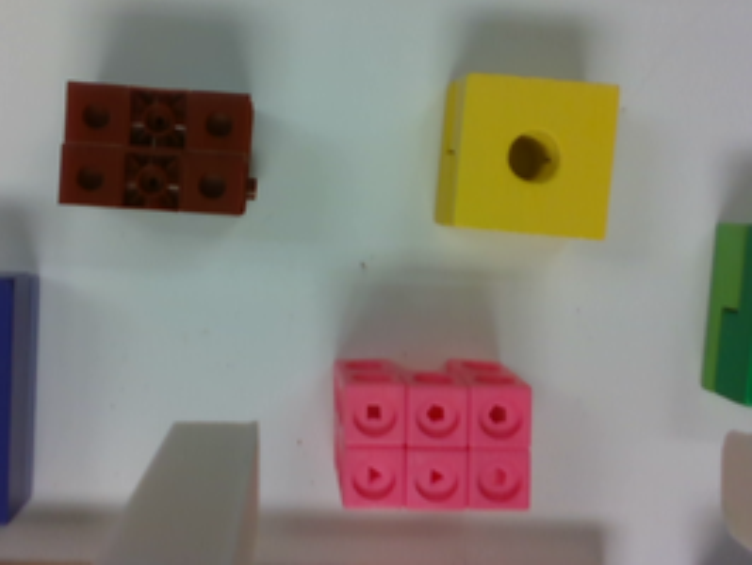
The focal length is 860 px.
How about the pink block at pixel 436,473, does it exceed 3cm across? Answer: no
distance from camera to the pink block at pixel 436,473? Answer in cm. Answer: roughly 27.5cm
